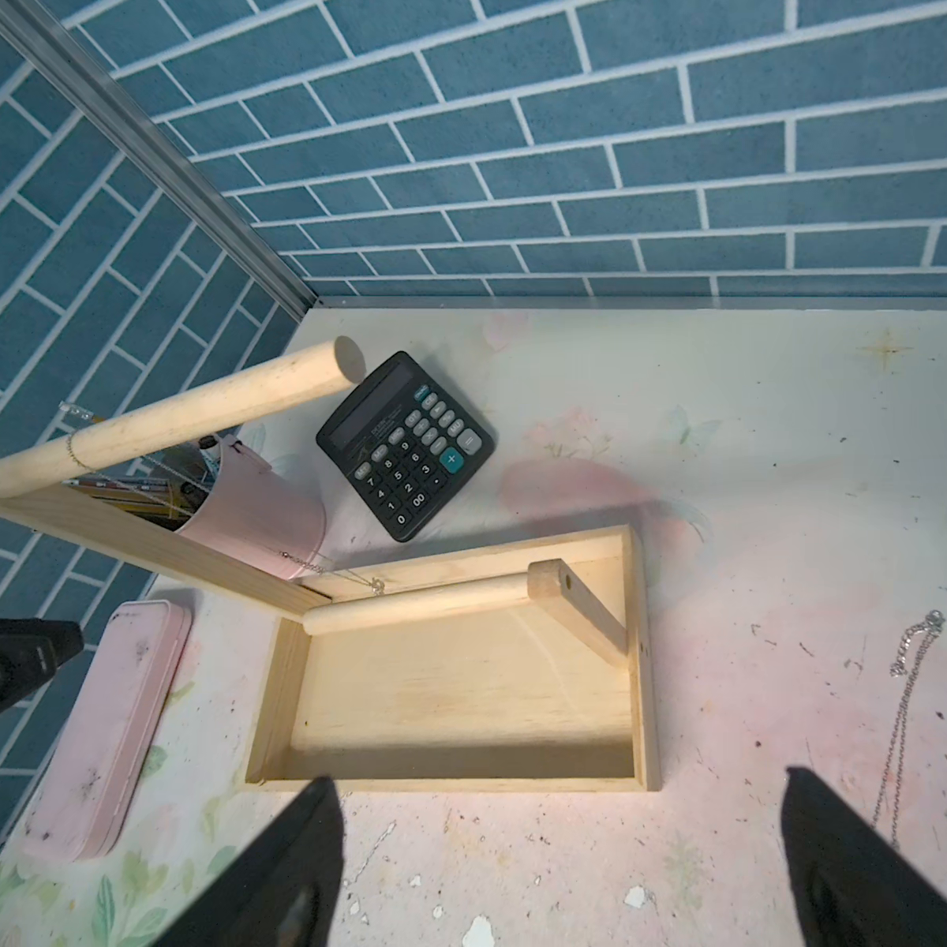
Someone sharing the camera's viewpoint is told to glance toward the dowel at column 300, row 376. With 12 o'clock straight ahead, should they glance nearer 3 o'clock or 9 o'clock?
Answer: 9 o'clock.
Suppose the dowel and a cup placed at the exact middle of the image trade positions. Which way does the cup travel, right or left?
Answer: Left.
